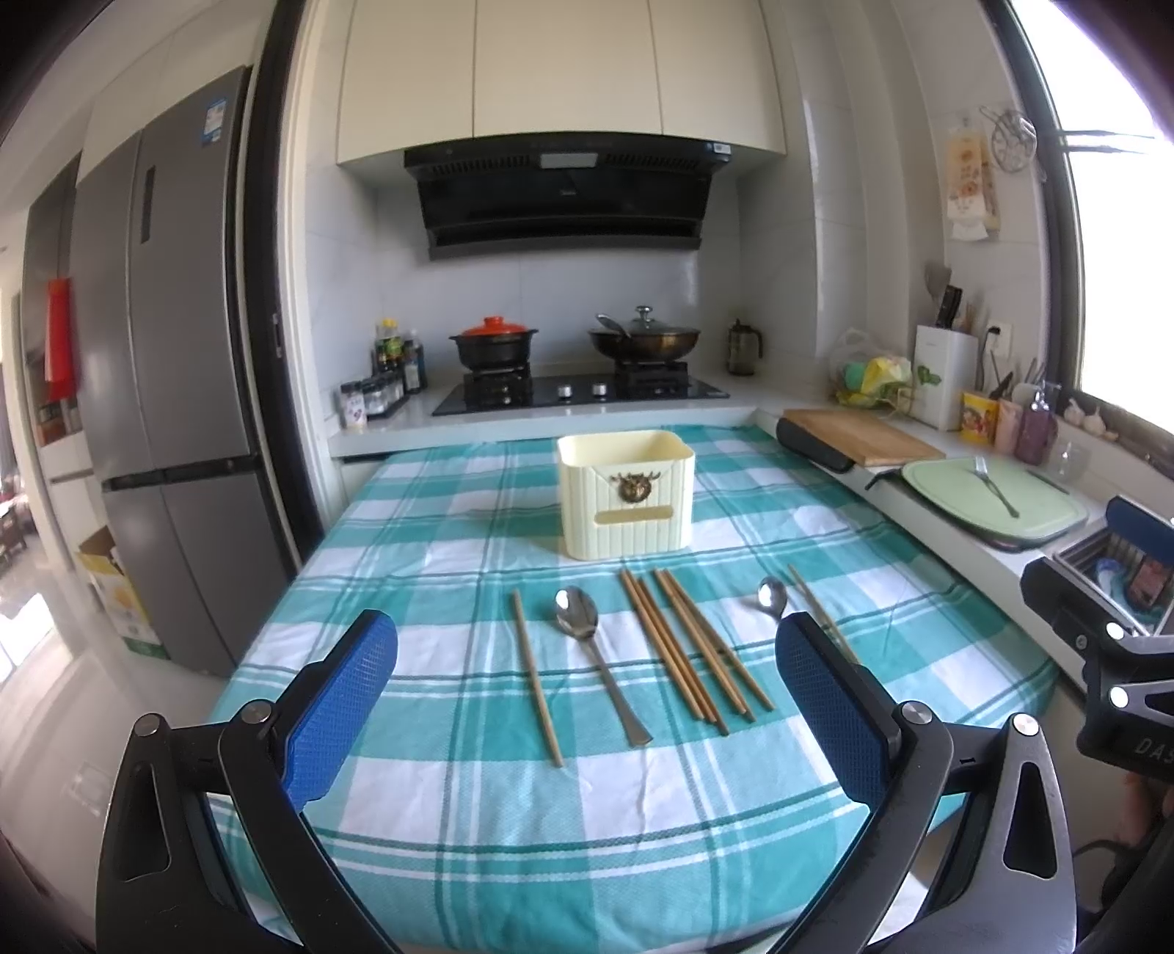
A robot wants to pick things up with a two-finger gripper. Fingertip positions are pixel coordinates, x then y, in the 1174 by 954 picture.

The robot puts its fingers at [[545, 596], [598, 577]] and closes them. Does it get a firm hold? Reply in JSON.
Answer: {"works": false, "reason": "misses"}

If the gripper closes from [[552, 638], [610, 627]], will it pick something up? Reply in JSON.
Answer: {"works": false, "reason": "slips"}

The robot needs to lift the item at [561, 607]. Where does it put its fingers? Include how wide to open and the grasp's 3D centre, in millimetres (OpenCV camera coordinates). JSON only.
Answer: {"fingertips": [[547, 622], [605, 611]], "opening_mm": 60, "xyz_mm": [-7, 133, 448]}

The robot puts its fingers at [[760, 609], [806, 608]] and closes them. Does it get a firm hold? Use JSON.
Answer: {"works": false, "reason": "slips"}

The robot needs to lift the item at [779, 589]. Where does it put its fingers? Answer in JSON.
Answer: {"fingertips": [[748, 594], [794, 603]]}

